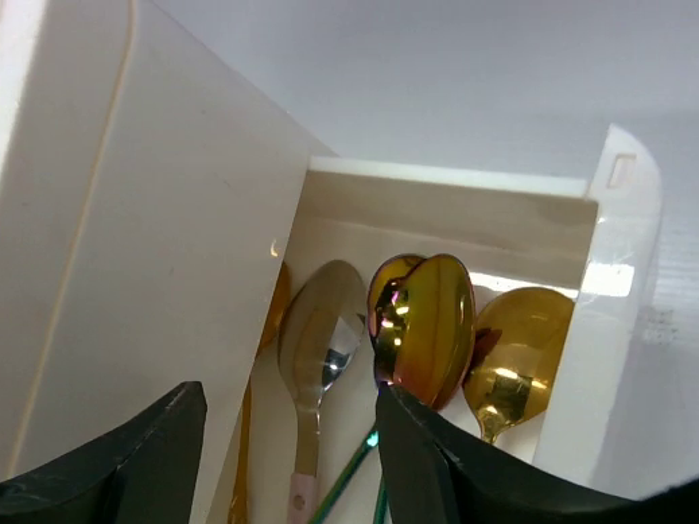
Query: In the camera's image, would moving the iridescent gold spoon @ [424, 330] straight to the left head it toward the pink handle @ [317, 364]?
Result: yes
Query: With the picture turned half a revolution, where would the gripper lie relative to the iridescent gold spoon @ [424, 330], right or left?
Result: right
